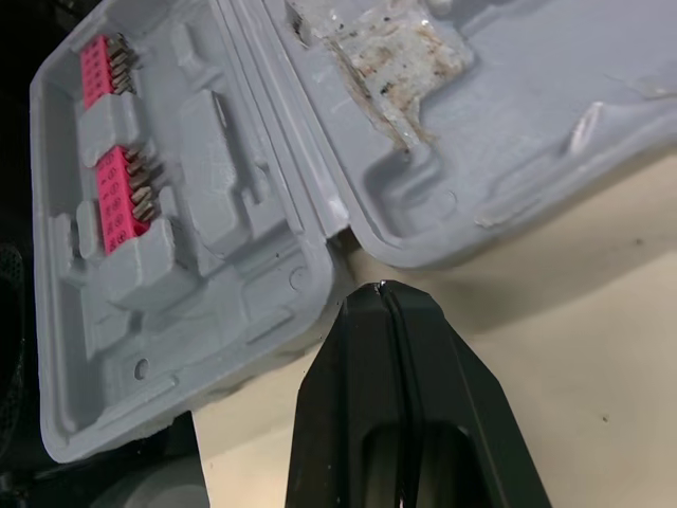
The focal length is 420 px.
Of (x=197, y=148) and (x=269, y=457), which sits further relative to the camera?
(x=197, y=148)

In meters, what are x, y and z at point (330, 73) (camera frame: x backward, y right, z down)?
(-0.128, -0.004, -0.056)

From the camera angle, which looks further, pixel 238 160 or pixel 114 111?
pixel 114 111

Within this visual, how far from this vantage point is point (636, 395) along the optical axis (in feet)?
0.300

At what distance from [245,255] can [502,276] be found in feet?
0.262

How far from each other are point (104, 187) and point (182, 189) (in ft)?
0.114

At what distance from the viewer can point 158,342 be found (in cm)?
14.6

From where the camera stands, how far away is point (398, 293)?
8.8 centimetres

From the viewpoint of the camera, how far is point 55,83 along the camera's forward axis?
213 mm

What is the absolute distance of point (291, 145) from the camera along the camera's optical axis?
5.01 inches

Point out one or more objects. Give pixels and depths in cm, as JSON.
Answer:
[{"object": "case wall", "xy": [407, 246], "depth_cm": 10.0}]

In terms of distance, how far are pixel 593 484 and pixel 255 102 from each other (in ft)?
0.465

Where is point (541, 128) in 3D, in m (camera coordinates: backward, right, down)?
(-0.106, 0.051, -0.032)

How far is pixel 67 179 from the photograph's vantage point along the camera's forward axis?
189 millimetres

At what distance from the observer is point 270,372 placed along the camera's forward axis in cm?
12.9

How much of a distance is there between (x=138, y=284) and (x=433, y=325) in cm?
11.0

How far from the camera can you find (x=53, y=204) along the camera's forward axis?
0.177m

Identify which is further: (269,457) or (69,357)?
(69,357)
